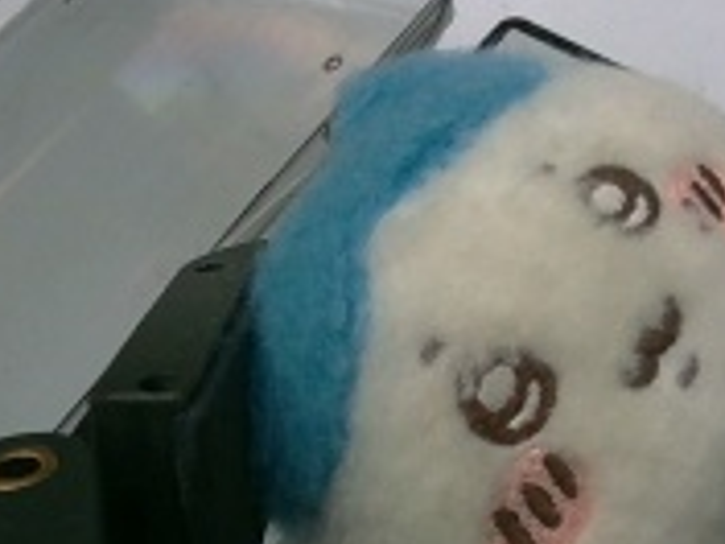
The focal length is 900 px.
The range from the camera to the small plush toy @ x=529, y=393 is 2.7 in.
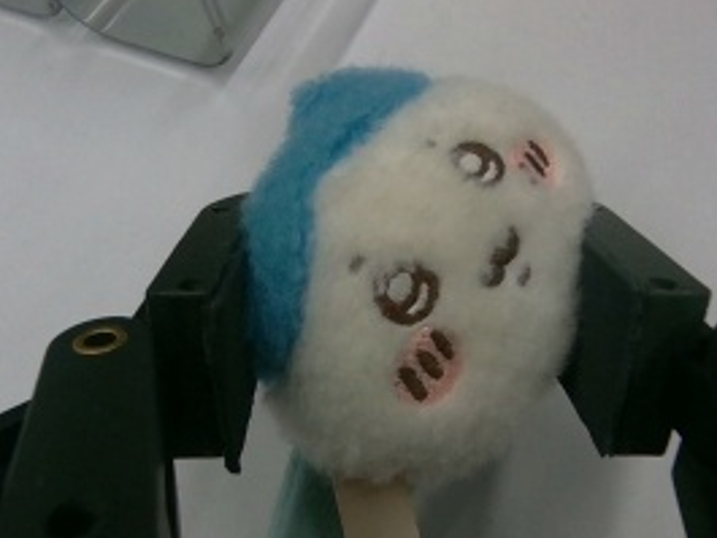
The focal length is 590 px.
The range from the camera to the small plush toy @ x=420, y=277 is 3.1 in.
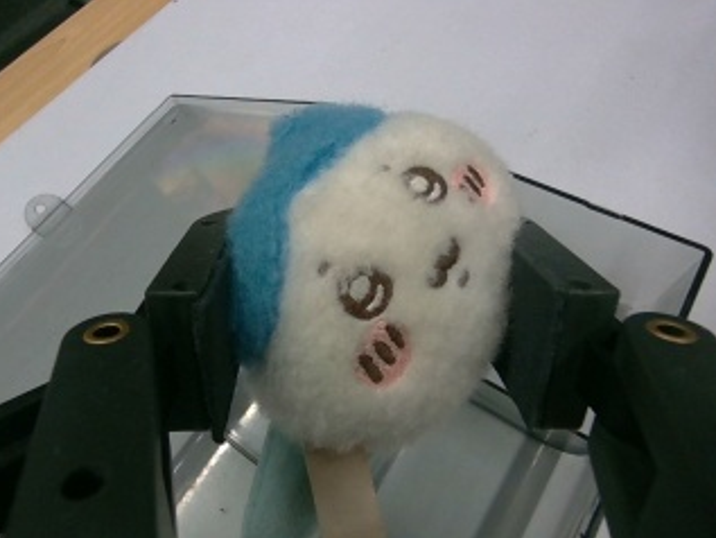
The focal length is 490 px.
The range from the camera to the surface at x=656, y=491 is 2.3 in.
